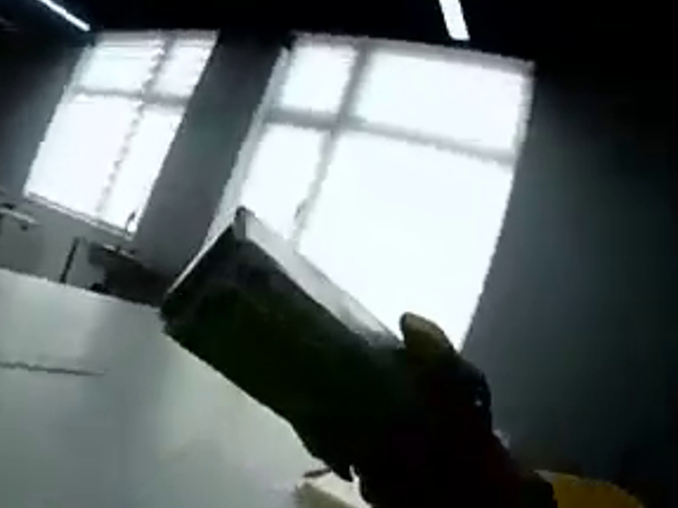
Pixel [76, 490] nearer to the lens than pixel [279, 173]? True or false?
true
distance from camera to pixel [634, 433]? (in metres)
1.95 meters
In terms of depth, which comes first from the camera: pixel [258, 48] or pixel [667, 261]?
pixel [667, 261]
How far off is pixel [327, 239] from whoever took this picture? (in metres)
2.96 meters
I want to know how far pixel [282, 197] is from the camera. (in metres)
3.16 meters
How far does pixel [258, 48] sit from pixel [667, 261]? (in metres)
3.07 meters
